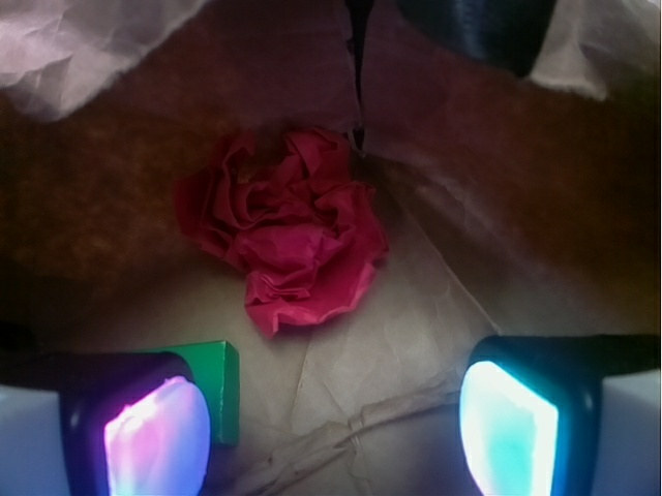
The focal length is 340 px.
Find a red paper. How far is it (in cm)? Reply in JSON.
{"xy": [300, 227], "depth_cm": 8.4}
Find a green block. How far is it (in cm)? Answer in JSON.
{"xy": [212, 361], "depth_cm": 10.0}
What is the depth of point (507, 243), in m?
0.111
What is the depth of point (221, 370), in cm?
9.9
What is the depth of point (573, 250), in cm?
9.4
